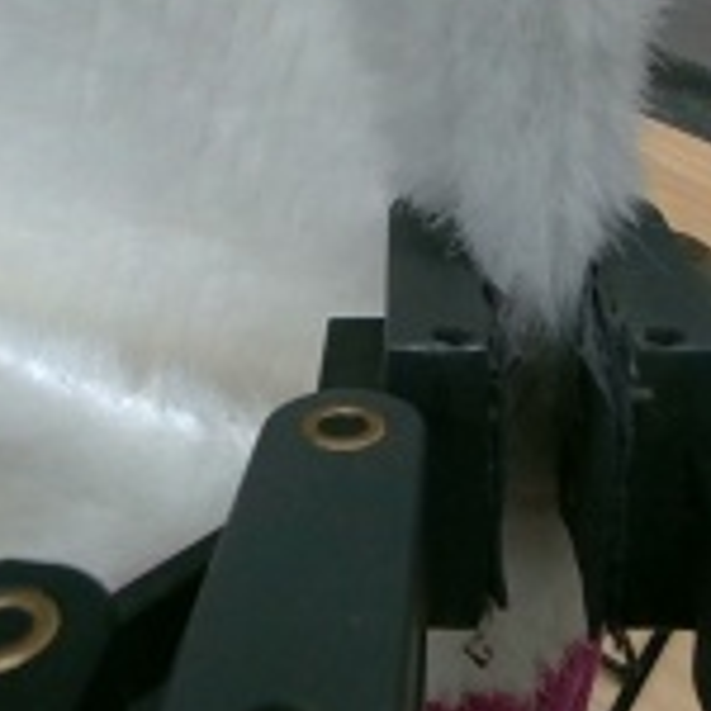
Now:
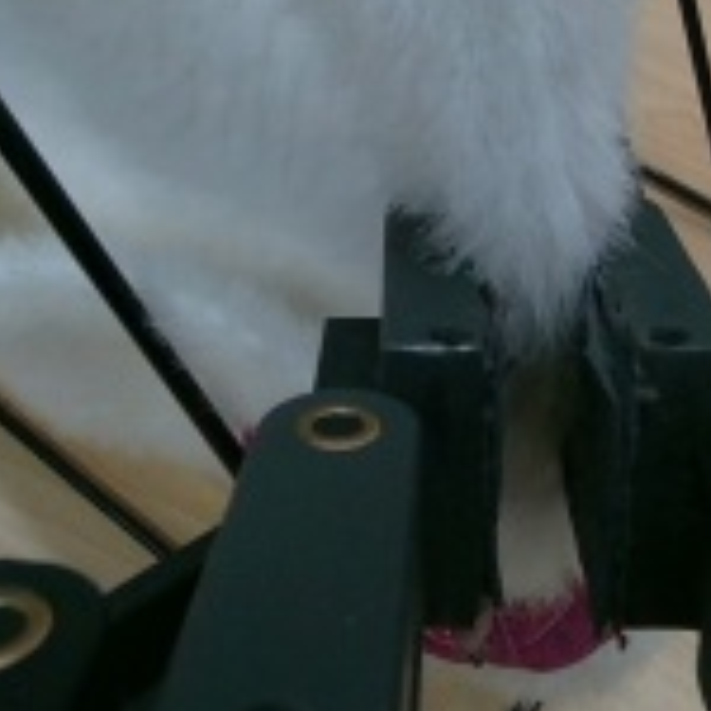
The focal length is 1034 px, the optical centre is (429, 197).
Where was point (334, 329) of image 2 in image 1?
on the gripper
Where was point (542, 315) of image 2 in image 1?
moved
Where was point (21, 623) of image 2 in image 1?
on the gripper
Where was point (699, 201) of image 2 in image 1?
hidden
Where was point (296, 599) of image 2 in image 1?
on the gripper
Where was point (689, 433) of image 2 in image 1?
on the gripper
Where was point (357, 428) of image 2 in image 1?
on the gripper
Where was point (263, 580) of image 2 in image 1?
on the gripper
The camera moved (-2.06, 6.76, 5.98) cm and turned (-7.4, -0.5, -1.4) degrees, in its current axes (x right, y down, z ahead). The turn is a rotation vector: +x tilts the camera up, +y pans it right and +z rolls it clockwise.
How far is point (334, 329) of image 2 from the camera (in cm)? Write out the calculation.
Same point in image 1: it moves with the camera, so can't triangulate
Depth by eye ≈ 9.2 cm
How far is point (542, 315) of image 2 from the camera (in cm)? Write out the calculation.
Same point in image 1: it moved, so can't triangulate
Depth by eye ≈ 9.4 cm
